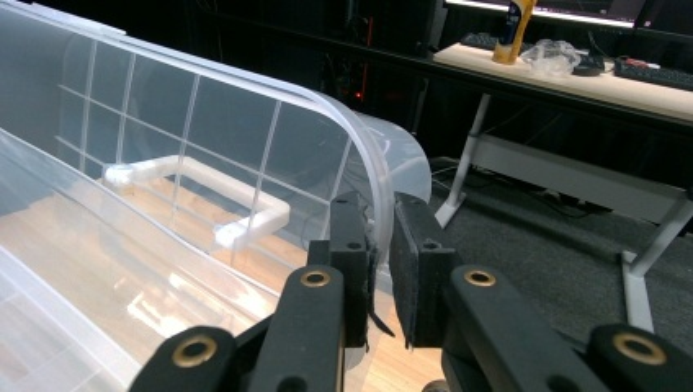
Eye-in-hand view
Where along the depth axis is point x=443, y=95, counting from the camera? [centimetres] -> Depth: 179.2cm.
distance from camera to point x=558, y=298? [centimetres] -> About 127.7cm.
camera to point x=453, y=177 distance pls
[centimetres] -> 186.1cm.
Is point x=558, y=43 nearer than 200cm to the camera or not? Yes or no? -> Yes
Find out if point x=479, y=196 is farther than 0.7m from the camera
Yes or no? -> Yes
